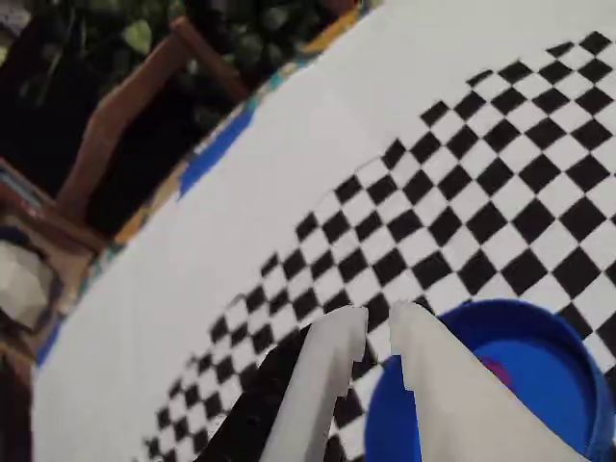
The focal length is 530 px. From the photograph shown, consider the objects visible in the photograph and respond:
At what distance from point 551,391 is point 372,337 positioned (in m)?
0.112

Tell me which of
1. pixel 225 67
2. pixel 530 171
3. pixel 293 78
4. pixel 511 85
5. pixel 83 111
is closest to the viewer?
pixel 530 171

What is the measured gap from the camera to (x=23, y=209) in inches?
42.81

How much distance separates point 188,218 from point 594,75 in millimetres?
397

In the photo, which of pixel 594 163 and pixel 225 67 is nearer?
pixel 594 163

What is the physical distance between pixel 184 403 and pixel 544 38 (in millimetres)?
378

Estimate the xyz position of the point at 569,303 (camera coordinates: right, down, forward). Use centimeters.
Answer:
(10.2, 3.5, 22.1)

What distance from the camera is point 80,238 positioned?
0.704 metres

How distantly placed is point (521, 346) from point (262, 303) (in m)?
0.200

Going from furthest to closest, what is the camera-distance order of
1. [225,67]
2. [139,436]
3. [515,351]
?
[225,67] > [139,436] > [515,351]

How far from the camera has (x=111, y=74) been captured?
0.898m

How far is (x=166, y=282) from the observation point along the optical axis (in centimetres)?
47.9

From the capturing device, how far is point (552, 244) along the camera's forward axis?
0.241 m

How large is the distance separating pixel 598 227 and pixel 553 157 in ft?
0.176

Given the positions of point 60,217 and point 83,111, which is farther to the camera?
point 83,111

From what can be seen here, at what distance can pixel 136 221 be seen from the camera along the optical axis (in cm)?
60.3

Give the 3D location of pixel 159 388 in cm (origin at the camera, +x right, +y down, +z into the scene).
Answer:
(-15.8, 13.6, 40.2)

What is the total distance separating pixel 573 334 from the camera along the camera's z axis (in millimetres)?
170

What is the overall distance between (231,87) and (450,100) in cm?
51.1

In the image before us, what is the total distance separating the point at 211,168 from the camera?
0.530 metres

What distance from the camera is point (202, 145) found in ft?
1.898

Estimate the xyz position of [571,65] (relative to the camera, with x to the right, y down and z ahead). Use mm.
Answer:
(145, -104, 296)

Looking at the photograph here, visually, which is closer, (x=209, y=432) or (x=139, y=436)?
(x=209, y=432)
